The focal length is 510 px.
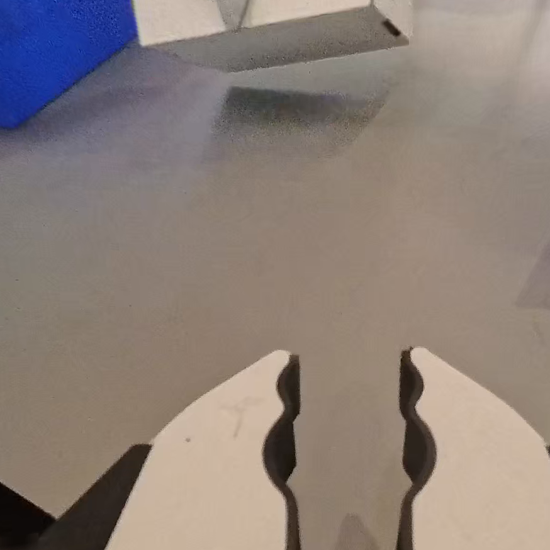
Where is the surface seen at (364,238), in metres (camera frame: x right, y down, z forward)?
(0.053, -0.017, 0.293)

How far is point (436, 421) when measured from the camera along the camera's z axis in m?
0.092

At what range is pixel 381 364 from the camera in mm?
223

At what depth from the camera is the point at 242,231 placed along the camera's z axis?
0.321m

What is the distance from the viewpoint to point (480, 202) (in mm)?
295

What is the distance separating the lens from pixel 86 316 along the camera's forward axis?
0.293 meters

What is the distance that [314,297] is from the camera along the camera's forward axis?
0.873 feet

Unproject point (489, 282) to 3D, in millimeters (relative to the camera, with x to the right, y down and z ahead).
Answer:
(109, 5, 246)

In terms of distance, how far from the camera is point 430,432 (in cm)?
8.9

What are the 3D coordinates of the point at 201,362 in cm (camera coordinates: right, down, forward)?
(-3.3, 4.5, 24.9)

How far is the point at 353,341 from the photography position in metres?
0.237

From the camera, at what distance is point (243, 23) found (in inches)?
13.68
